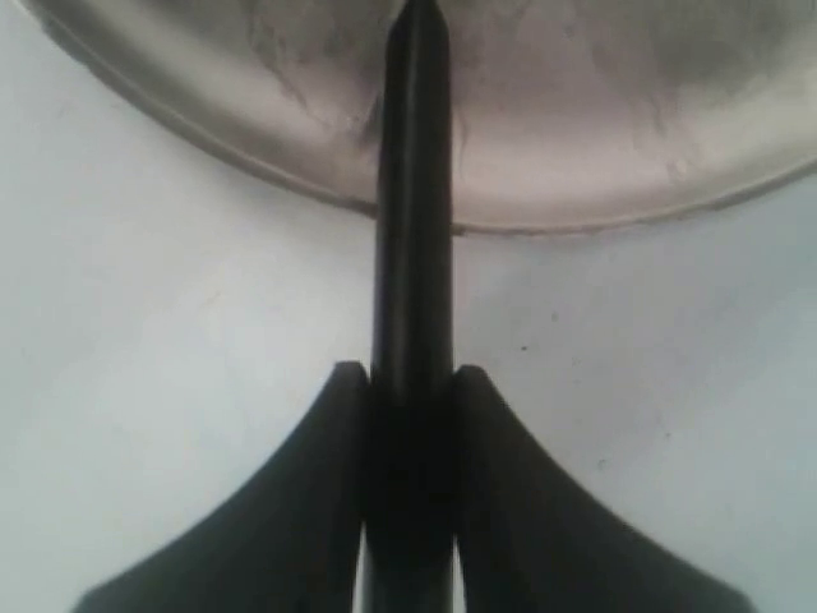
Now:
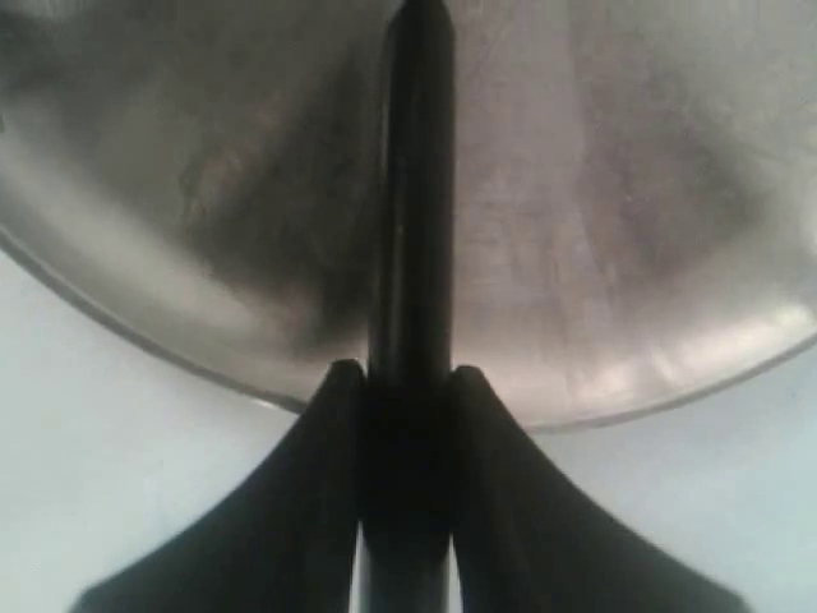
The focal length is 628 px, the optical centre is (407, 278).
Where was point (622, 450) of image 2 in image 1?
[686, 237]
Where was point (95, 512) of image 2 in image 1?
[156, 352]
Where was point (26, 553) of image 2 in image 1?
[96, 401]
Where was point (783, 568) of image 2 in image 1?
out of view
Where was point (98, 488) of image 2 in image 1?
[157, 326]
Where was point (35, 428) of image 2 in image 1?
[89, 267]
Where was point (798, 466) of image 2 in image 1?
out of view
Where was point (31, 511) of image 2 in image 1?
[95, 356]
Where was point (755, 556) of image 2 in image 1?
out of view
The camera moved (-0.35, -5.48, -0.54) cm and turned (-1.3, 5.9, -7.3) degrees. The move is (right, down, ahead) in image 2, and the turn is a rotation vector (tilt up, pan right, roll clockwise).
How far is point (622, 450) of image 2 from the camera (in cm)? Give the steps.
In image 1: (686, 237)
Lens distortion: small
Without the rotation = (686, 237) rotated by (1.3, -5.9, 7.3) degrees = (616, 255)
Parallax in y = 255 - 450 = -195 px
Pixels from centre = 255 - 278 = -23 px
Depth = (focal length * move down - pixels from centre * move ahead) / parallax = (628 * (-5.48) - (-23) * (-0.54)) / (-195) = (-3441.44 - 12.42) / (-195) = -3453.86 / (-195) = 17.7 cm
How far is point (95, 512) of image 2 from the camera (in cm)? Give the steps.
In image 1: (156, 352)
Lens distortion: small
Without the rotation = (156, 352) rotated by (1.3, -5.9, 7.3) degrees = (71, 303)
Parallax in y = 303 - 512 = -209 px
Pixels from centre = 303 - 278 = 25 px
Depth = (focal length * move down - pixels from centre * move ahead) / parallax = (628 * (-5.48) - 25 * (-0.54)) / (-209) = (-3441.44 - (-13.5)) / (-209) = -3427.94 / (-209) = 16.4 cm
